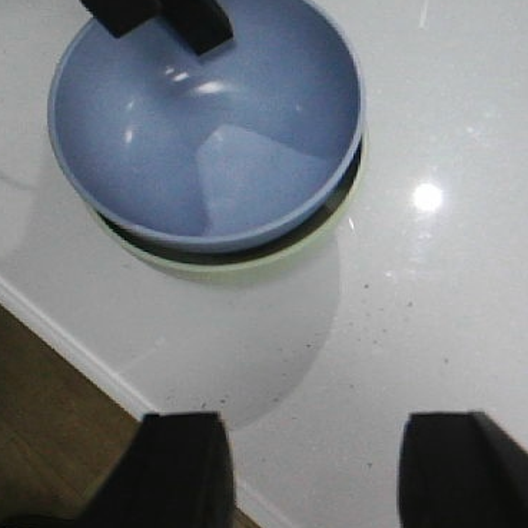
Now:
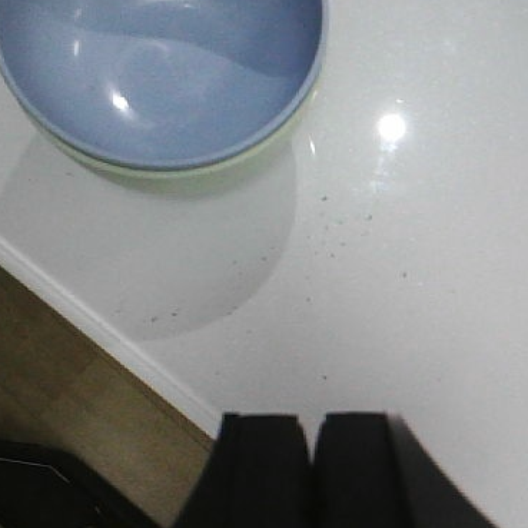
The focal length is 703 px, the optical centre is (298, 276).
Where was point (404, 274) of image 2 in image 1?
[445, 359]
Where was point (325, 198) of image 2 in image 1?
[366, 285]
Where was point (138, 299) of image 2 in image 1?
[187, 386]
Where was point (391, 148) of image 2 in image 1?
[429, 236]
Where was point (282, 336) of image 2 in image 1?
[327, 423]
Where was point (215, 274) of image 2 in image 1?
[261, 361]
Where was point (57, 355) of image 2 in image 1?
[102, 430]
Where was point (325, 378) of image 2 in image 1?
[370, 465]
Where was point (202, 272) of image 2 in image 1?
[249, 359]
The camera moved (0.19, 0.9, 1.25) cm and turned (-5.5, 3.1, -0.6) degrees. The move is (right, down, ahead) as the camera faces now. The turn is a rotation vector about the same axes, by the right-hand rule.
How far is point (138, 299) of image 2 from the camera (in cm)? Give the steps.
Same point in image 1: (187, 386)
Lens distortion: small
With the camera's turn undone = (187, 386) rotated by (5.5, -3.1, 0.6) degrees = (148, 317)
Disparity in y = 317 - 299 = 18 px
Pixels from centre = 317 - 276 = 41 px
Depth = (focal length · move down - pixels from centre · move ahead) / disparity = (703 · 0.9 - 41 · 1.25) / 18 = (632.7 - 51.25) / 18 = 581.45 / 18 = 32.3 cm
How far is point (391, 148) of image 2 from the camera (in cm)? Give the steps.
Same point in image 1: (429, 236)
Lens distortion: small
With the camera's turn undone = (429, 236) rotated by (5.5, -3.1, 0.6) degrees = (392, 170)
Disparity in y = 170 - 148 = 22 px
Pixels from centre = 170 - 276 = -106 px
Depth = (focal length · move down - pixels from centre · move ahead) / disparity = (703 · 0.9 - (-106) · 1.25) / 22 = (632.7 - (-132.5)) / 22 = 765.2 / 22 = 34.8 cm
